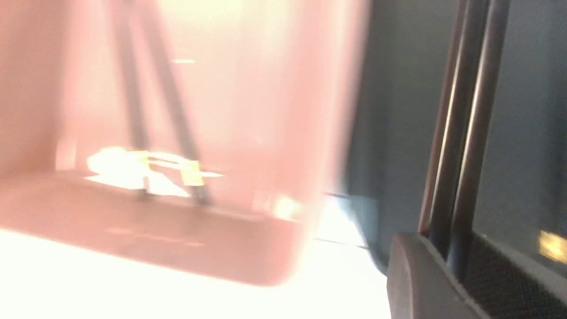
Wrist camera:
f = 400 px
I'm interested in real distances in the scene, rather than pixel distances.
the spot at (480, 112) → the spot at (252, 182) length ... 23.6 cm
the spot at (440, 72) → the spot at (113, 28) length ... 26.5 cm
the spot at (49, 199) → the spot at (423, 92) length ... 29.6 cm
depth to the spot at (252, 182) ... 33.3 cm
